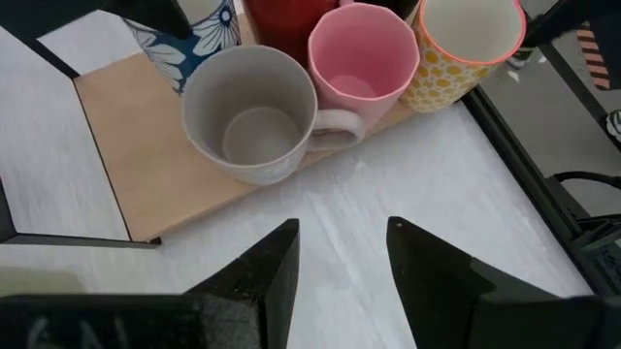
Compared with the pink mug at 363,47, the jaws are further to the left in the image.
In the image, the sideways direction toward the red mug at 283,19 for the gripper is left.
